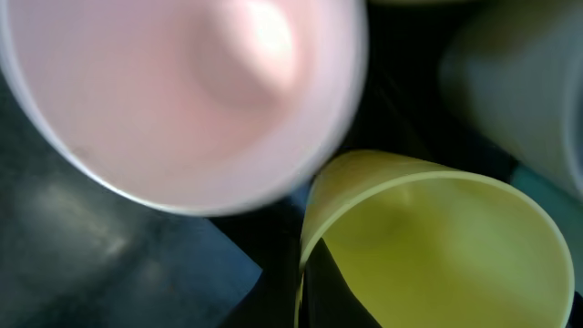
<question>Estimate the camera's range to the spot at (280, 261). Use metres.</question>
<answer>0.082 metres</answer>
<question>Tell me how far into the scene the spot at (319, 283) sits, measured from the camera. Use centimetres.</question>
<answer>7.5 centimetres</answer>
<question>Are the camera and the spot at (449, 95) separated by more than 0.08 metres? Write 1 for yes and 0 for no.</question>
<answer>1</answer>
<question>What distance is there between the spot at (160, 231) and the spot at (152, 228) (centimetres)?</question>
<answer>0.5 centimetres</answer>
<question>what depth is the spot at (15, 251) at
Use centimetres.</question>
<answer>18.0 centimetres</answer>
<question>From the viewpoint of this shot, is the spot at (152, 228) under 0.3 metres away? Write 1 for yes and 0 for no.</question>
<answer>1</answer>
